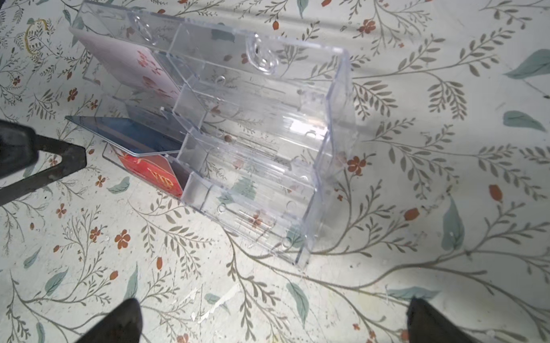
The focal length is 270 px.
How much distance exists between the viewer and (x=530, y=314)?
15.1cm

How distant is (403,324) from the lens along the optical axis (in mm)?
169

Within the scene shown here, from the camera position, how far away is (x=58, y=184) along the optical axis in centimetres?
29.8

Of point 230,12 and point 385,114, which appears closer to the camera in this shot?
point 385,114

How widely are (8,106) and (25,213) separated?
16.7 cm

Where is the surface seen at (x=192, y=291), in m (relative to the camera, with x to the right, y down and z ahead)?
(-0.065, 0.089, 0.218)

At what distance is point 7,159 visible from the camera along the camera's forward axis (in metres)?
0.110

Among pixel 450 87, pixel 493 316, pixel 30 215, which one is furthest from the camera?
pixel 30 215

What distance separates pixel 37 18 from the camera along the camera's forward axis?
1.313ft

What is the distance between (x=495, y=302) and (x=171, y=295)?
222mm

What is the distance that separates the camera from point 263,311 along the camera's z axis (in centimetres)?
19.7

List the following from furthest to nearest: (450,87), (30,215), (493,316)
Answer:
(30,215) → (450,87) → (493,316)

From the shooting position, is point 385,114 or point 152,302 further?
point 152,302

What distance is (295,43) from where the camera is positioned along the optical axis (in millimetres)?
238

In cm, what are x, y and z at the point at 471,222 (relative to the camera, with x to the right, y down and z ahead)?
(12.3, 3.0, 16.9)

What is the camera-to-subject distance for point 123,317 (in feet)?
0.273

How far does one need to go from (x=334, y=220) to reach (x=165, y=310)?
151 mm

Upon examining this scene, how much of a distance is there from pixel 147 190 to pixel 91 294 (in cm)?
9.9

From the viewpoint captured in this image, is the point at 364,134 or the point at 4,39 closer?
the point at 364,134

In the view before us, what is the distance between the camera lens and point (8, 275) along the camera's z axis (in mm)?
288

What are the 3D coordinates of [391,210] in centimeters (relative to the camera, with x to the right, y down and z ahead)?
(8.0, 2.4, 18.5)

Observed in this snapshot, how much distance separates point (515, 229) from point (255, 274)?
0.554 ft
